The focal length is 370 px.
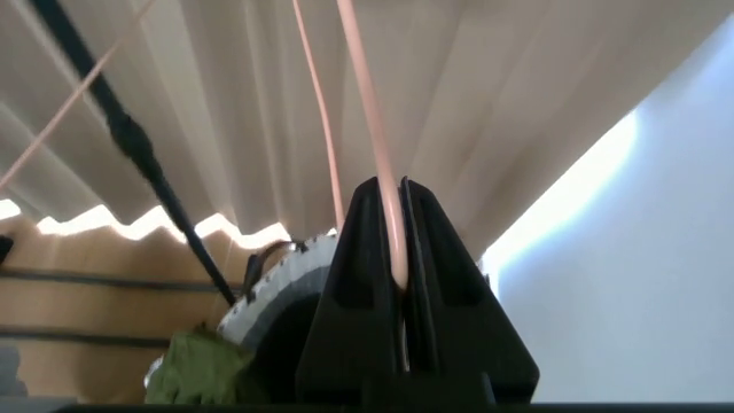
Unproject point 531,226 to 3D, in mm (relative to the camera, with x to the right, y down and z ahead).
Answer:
(387, 41, 871)

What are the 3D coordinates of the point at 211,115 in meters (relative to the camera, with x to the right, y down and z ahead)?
(-0.307, -0.186, 0.739)

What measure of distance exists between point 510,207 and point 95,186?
1.056 meters

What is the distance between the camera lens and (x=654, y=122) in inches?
22.71

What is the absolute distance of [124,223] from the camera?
1.084 meters

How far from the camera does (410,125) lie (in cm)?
80.1

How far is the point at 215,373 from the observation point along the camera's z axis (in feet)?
1.823

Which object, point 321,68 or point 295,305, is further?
point 295,305

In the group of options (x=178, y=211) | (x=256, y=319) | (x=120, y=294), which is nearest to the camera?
(x=178, y=211)

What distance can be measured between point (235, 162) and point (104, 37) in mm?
367

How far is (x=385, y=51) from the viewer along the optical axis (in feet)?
2.061

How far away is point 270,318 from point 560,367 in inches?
24.85

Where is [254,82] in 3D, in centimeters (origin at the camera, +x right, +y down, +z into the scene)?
(-20.3, -23.0, 67.3)

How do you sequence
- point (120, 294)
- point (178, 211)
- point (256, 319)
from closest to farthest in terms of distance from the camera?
1. point (178, 211)
2. point (256, 319)
3. point (120, 294)

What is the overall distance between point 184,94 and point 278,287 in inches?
15.99

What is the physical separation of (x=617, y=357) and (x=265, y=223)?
93.4cm

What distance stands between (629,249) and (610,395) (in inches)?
10.77

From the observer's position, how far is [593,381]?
711mm

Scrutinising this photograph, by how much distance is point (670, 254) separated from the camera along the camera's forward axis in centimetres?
57.1

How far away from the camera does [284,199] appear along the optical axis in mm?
1050

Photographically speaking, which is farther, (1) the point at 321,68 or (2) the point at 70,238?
(2) the point at 70,238

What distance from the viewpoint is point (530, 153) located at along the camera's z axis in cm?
78.1
